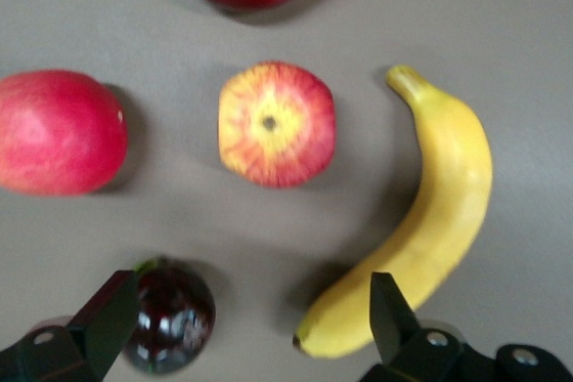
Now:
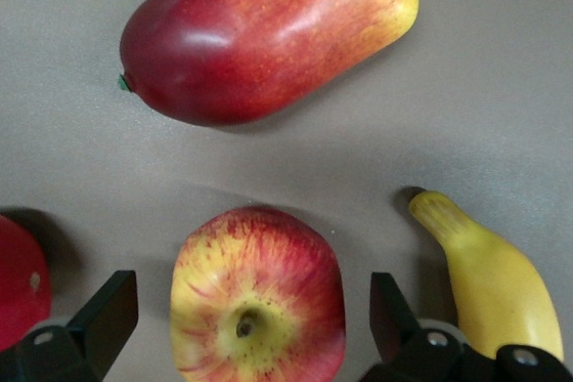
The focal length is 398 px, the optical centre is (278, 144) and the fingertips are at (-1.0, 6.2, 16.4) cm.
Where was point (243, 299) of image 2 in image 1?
[267, 103]
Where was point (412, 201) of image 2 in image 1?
[387, 72]
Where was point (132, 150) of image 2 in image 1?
[184, 38]
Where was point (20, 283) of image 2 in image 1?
[112, 113]
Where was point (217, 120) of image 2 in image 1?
[248, 3]
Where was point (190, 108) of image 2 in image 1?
out of view
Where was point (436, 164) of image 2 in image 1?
[404, 48]
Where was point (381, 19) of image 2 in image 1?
out of view
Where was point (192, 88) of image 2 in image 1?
out of view
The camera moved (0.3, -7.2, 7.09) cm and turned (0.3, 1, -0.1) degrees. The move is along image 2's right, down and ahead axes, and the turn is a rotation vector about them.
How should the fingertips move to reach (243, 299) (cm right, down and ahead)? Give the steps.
Match in image 1: (267, 103)
Lens distortion: small
Corrected for the turn = (267, 103) rotated by (-0.3, -1, 0.1) degrees = (260, 105)
Shift in y = 105 - 299 = -194 px
Pixels from centre = 105 - 144 = -39 px
Depth = (focal length * move down - pixels from centre * move ahead) / shift = (398 * (-7.2) - (-39) * 7.09) / (-194) = (-2865.6 - (-276.51)) / (-194) = -2589.09 / (-194) = 13.3 cm
Right of the camera = (x - centre x) * depth / focal length = (243 - 278) * 13.3 / 398 = -1.2 cm
Down from the camera = (y - centre y) * depth / focal length = (299 - 144) * 13.3 / 398 = 5.2 cm
Offset = (right, down, depth) - fingertips = (-1.2, 5.2, 13.3) - (-1.0, 6.2, 16.4) = (-0.2, -1.0, -3.1) cm
If I closed now, would that point be between the fingertips? maybe
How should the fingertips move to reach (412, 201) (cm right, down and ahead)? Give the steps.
Match in image 1: (387, 72)
Lens distortion: small
Corrected for the turn = (387, 72) rotated by (-0.3, -1, 0.1) degrees = (380, 75)
Shift in y = 75 - 201 = -126 px
Pixels from centre = 75 - 144 = -69 px
Depth = (focal length * move down - pixels from centre * move ahead) / shift = (398 * (-7.2) - (-69) * 7.09) / (-126) = (-2865.6 - (-489.21)) / (-126) = -2376.39 / (-126) = 18.9 cm
Right of the camera = (x - centre x) * depth / focal length = (412 - 278) * 18.9 / 398 = 6.4 cm
Down from the camera = (y - centre y) * depth / focal length = (201 - 144) * 18.9 / 398 = 2.7 cm
Offset = (right, down, depth) - fingertips = (6.4, 2.7, 18.9) - (-1.0, 6.2, 16.4) = (7.4, -3.5, 2.5) cm
If I closed now, would that point be between the fingertips? no
